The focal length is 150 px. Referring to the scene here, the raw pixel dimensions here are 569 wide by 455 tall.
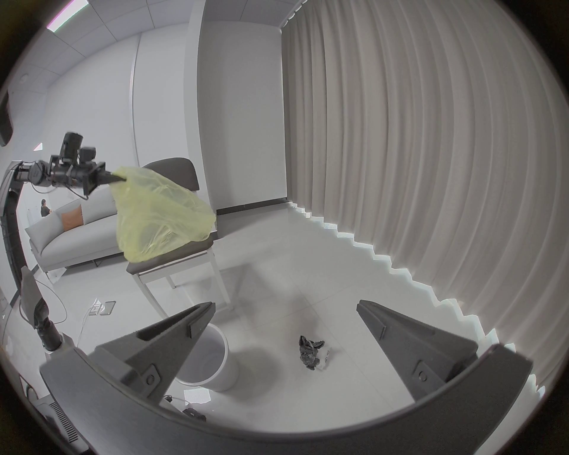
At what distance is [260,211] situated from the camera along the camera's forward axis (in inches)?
87.13

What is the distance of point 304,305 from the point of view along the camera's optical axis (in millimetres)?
789

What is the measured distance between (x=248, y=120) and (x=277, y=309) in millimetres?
2190

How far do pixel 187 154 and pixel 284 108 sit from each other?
1.548 meters

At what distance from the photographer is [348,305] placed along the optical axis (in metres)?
0.759

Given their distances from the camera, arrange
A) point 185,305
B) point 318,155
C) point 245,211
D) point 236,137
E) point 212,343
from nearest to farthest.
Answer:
point 212,343 → point 185,305 → point 318,155 → point 236,137 → point 245,211

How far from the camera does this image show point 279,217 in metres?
1.947

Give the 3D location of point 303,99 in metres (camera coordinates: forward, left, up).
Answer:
(1.465, -0.226, 1.495)

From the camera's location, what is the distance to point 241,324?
692mm

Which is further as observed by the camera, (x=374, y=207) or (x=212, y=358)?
(x=374, y=207)

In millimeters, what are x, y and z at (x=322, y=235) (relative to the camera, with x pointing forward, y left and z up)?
(1508, -379, -70)

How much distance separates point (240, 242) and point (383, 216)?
1.239m

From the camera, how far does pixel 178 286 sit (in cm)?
91.3

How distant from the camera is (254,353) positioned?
1.823ft

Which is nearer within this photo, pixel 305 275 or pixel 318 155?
pixel 305 275

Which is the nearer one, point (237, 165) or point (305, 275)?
point (305, 275)

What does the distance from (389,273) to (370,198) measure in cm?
58.4

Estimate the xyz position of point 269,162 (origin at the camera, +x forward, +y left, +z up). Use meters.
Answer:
(2.120, 0.218, 0.948)

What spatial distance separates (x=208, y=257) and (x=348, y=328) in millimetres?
735

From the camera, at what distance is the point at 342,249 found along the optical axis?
4.105ft

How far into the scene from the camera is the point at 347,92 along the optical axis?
0.920 metres

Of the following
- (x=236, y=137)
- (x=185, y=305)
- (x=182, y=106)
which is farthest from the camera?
(x=236, y=137)

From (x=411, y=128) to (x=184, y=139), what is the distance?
1.689 m
